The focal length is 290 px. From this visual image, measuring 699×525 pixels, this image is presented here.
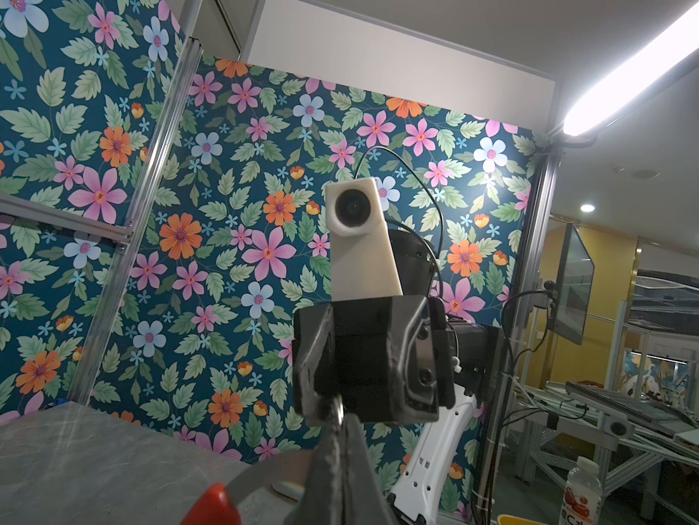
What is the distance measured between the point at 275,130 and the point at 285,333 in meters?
0.510

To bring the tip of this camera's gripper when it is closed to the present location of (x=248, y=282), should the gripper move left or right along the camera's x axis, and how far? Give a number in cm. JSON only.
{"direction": "left", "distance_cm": 26.5}

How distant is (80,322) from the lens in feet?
2.318

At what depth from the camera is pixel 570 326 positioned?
0.675m

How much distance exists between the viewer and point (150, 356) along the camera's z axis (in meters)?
0.756

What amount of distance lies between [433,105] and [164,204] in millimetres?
793

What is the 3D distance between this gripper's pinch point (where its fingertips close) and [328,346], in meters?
0.081

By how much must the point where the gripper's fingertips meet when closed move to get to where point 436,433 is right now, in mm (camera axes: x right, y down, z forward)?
(137, 197, 362)

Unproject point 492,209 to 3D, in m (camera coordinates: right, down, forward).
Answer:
(0.367, -0.127, 0.765)

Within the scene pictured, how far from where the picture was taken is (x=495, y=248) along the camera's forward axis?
0.756m

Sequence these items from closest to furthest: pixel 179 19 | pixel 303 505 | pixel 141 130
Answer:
1. pixel 303 505
2. pixel 141 130
3. pixel 179 19

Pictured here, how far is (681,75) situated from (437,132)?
42.8 cm

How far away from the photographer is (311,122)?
0.797 meters

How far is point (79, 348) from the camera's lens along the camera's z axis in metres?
0.719

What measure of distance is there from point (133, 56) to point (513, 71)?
100.0 centimetres

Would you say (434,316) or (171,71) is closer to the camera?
(434,316)

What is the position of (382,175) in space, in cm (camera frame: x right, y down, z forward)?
(8.4, -21.4, 77.6)

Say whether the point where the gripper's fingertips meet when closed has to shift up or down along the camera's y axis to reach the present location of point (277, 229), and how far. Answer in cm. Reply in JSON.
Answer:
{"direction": "up", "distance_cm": 13.3}

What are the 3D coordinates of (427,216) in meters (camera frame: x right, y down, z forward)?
(0.197, -0.110, 0.760)

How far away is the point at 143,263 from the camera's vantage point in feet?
2.565

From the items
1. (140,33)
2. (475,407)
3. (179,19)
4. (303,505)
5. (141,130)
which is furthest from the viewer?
(179,19)

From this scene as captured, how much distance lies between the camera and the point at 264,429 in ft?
2.406

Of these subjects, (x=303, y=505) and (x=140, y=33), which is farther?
(x=140, y=33)

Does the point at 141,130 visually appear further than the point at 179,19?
No

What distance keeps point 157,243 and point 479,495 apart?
38.98 inches

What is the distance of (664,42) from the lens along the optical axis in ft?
1.504

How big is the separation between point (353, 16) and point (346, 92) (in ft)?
0.869
